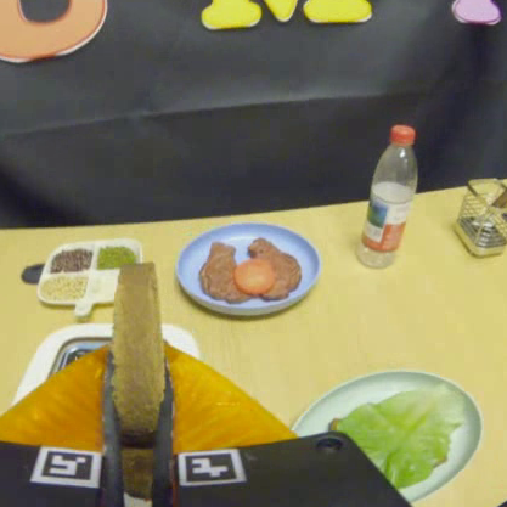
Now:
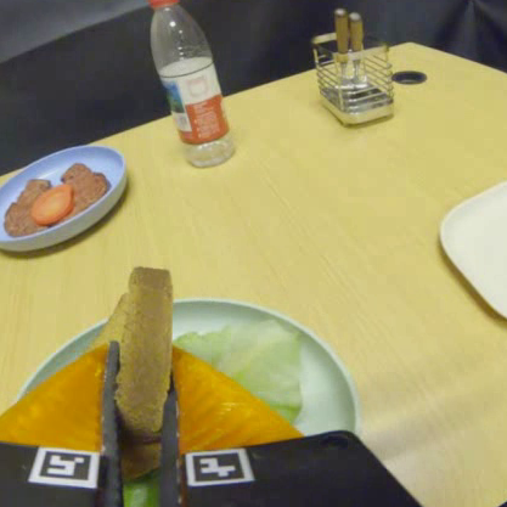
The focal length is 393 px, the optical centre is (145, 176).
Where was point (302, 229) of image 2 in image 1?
[441, 330]
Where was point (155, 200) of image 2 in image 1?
[336, 288]
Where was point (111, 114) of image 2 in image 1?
[267, 187]
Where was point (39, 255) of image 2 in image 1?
[242, 322]
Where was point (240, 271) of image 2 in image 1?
[405, 356]
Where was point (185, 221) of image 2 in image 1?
[365, 312]
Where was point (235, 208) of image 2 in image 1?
[398, 307]
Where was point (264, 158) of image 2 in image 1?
[413, 268]
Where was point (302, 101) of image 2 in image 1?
[434, 217]
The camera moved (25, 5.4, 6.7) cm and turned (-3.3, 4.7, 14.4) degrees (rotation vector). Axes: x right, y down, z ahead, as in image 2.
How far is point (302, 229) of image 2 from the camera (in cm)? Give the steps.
In image 1: (441, 330)
Lens distortion: too large to triangulate
Estimated depth ≈ 32.6 cm
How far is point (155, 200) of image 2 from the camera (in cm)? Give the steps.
In image 1: (336, 288)
Lens distortion: too large to triangulate
Estimated depth ≈ 44.6 cm
